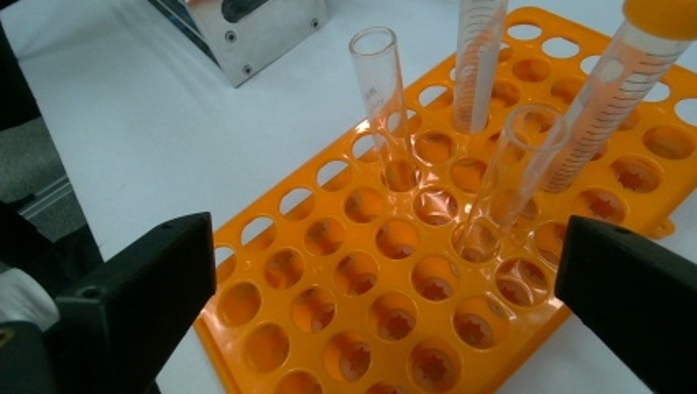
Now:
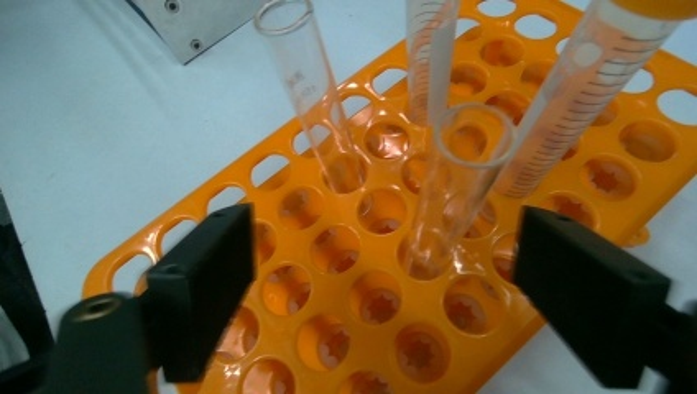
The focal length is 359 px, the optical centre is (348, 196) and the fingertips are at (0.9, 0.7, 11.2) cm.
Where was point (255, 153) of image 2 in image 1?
[319, 159]
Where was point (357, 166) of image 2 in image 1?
[412, 168]
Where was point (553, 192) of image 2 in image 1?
[585, 188]
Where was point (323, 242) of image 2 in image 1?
[379, 236]
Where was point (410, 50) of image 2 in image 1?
[458, 69]
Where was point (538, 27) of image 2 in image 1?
[562, 48]
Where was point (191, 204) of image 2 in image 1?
[265, 204]
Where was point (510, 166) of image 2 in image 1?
[547, 165]
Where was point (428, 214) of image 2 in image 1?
[489, 195]
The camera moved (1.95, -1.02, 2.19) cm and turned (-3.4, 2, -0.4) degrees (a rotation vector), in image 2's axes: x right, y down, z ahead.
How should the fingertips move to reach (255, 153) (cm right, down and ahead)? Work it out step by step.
In image 1: (319, 159)
Lens distortion: small
With the camera's turn undone = (319, 159) rotated by (3.4, -2, 0.4) degrees = (306, 137)
Shift in x = 306 - 255 = 51 px
Pixels from centre = 306 - 348 = -42 px
Depth = (focal length × move right - pixels from centre × move ahead) / shift = (359 × 1.95 - (-42) × 2.19) / 51 = (700.05 - (-91.98)) / 51 = 792.03 / 51 = 15.5 cm
Right of the camera = (x - centre x) × depth / focal length = (255 - 348) × 15.5 / 359 = -4.0 cm
Down from the camera = (y - centre y) × depth / focal length = (153 - 196) × 15.5 / 359 = -1.9 cm
Offset = (right, down, depth) - fingertips = (-4.0, -1.9, 15.5) - (0.9, 0.7, 11.2) = (-4.9, -2.6, 4.3) cm
Between the fingers? no
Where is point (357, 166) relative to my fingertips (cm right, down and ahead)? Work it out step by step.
In image 1: (412, 168)
Lens distortion: small
With the camera's turn undone = (412, 168) rotated by (3.4, -2, 0.4) degrees = (400, 147)
Shift in x = 400 - 357 = 43 px
Pixels from centre = 400 - 348 = 52 px
Depth = (focal length × move right - pixels from centre × move ahead) / shift = (359 × 1.95 - 52 × 2.19) / 43 = (700.05 - 113.88) / 43 = 586.17 / 43 = 13.6 cm
Right of the camera = (x - centre x) × depth / focal length = (357 - 348) × 13.6 / 359 = 0.3 cm
Down from the camera = (y - centre y) × depth / focal length = (166 - 196) × 13.6 / 359 = -1.1 cm
Offset = (right, down, depth) - fingertips = (0.3, -1.1, 13.6) - (0.9, 0.7, 11.2) = (-0.6, -1.8, 2.4) cm
Between the fingers? no
